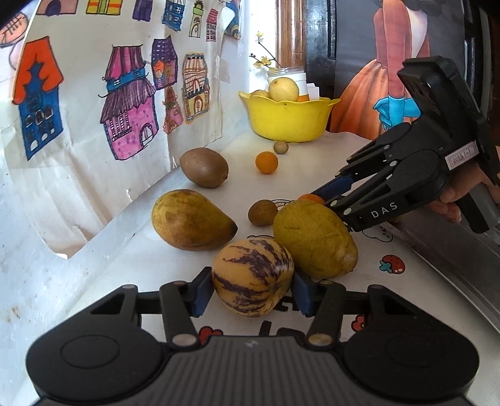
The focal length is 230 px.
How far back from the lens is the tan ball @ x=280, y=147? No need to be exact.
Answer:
The camera is 41 cm from the tan ball @ x=280, y=147.
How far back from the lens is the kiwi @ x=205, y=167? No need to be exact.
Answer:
The camera is 28 cm from the kiwi @ x=205, y=167.
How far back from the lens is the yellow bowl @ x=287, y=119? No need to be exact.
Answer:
The camera is 41 cm from the yellow bowl @ x=287, y=119.
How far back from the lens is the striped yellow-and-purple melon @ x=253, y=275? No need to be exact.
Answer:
The camera is 12 cm from the striped yellow-and-purple melon @ x=253, y=275.
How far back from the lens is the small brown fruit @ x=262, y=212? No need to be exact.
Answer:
The camera is 23 cm from the small brown fruit @ x=262, y=212.
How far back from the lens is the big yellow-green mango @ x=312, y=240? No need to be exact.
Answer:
The camera is 15 cm from the big yellow-green mango @ x=312, y=240.
